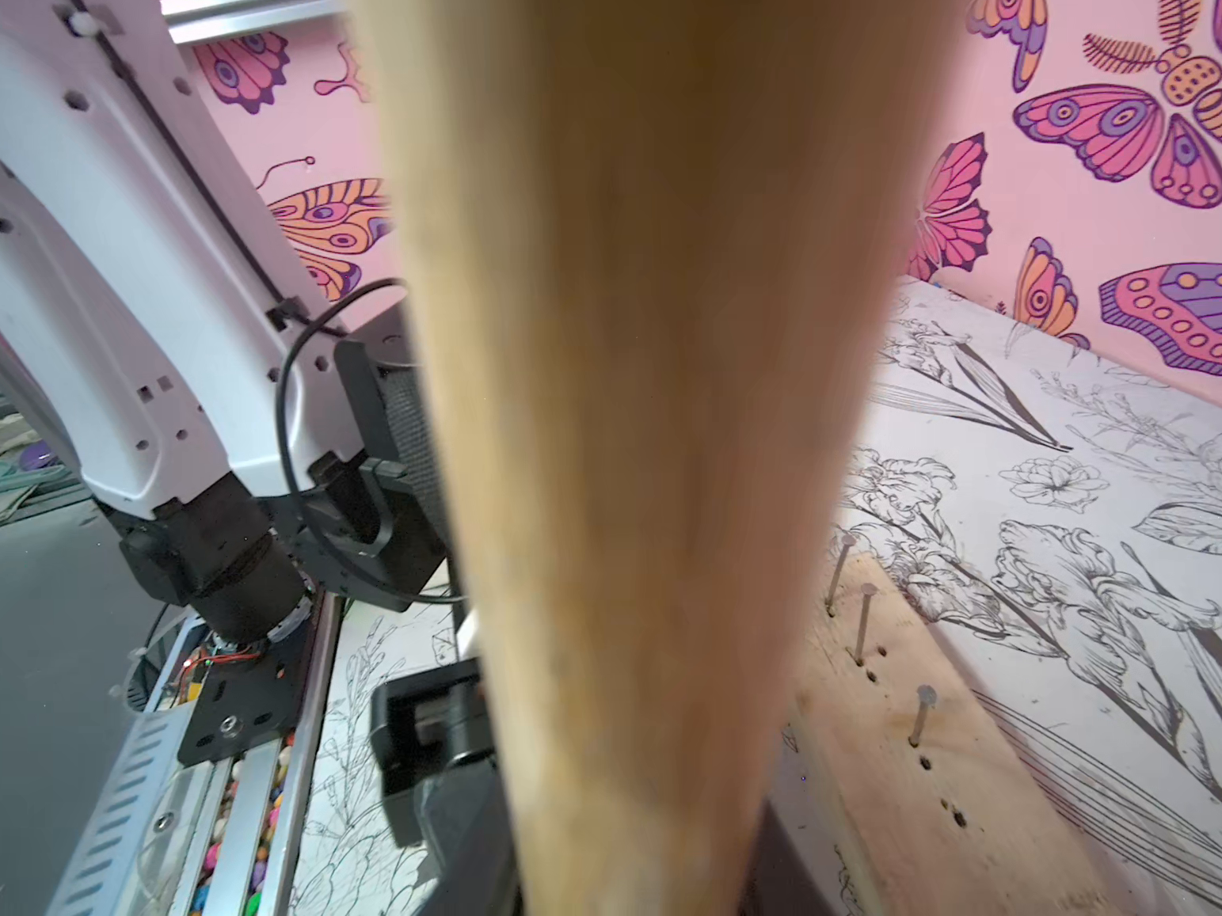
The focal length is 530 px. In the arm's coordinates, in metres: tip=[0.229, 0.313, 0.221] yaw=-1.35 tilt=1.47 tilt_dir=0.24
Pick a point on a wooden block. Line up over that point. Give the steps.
Wooden block: at (961, 841)
Where the gripper would land: below the picture
Offset right in the picture ~ 0.108 m
Offset up in the picture ~ 0.047 m
Picture right, in the arm's axes = (cos(yaw), sin(yaw)) = (cos(-1.35), sin(-1.35)) = (0.219, -0.976)
Picture up, in the arm's axes = (-sin(yaw), cos(yaw)) = (0.976, 0.219)
Move = offset right * picture right + offset up * picture up = 0.108 * (0.219, -0.976) + 0.047 * (0.976, 0.219) = (0.070, -0.095) m
Target = tip + move = (0.229, 0.313) + (0.070, -0.095) = (0.299, 0.218) m
Length of the move = sqrt(0.070**2 + (-0.095)**2) = 0.118 m
Lined up before the move (within 0.02 m)? 0.118 >= 0.02, so no
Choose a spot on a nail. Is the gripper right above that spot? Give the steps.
Nail: at (923, 693)
Where the gripper would land: below the picture
Offset right in the picture ~ 0.119 m
Offset up in the picture ~ 0.105 m
Picture right, in the arm's axes = (cos(yaw), sin(yaw)) = (cos(-1.35), sin(-1.35)) = (0.219, -0.976)
Picture up, in the arm's axes = (-sin(yaw), cos(yaw)) = (0.976, 0.219)
Move = offset right * picture right + offset up * picture up = 0.119 * (0.219, -0.976) + 0.105 * (0.976, 0.219) = (0.129, -0.093) m
Target = tip + move = (0.229, 0.313) + (0.129, -0.093) = (0.358, 0.220) m
Length of the move = sqrt(0.129**2 + (-0.093)**2) = 0.159 m
Lined up (within 0.02 m)? 0.159 >= 0.02, so no
